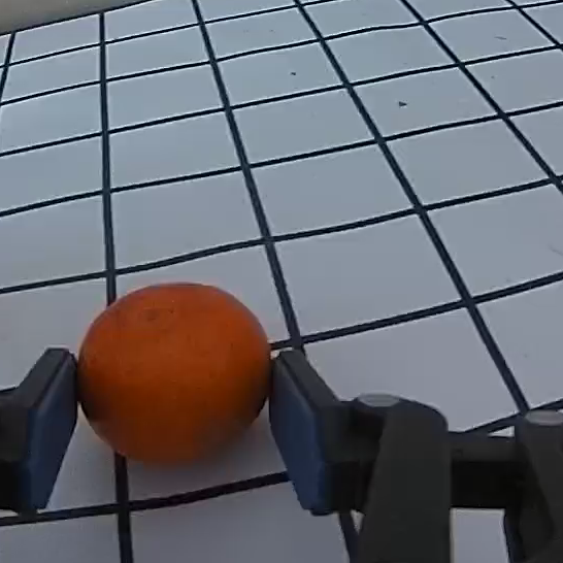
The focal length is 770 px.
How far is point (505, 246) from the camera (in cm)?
20.6
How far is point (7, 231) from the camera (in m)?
0.255
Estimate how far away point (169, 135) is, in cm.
28.5
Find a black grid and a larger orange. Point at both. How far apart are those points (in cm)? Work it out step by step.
Black grid: at (230, 139), depth ≈ 27.6 cm
Larger orange: at (172, 362), depth ≈ 13.6 cm
Gap across the image ≈ 5.2 cm
Depth gap = 27.6 - 13.6 = 14.0 cm
Total distance = √(gap across the image² + depth gap²) = √(5.2² + 14.0²) = 14.9 cm
